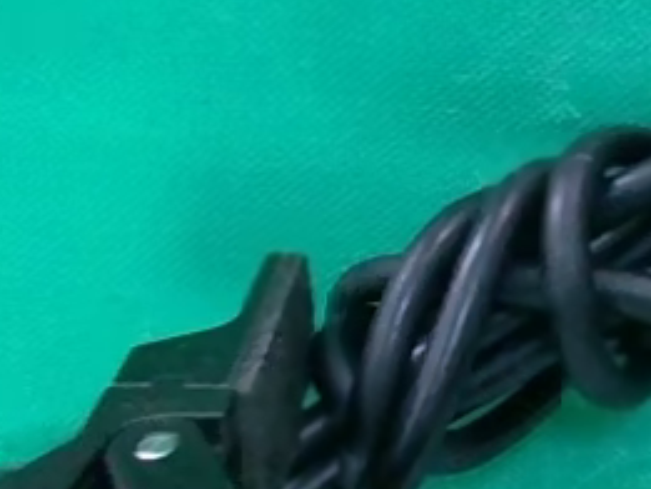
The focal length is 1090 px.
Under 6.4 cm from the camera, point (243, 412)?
No
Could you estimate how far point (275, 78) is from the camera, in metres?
0.172 m
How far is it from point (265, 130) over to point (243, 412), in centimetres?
5.7 cm
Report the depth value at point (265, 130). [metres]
0.173 m
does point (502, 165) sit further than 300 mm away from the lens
No
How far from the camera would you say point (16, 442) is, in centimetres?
18.8 cm
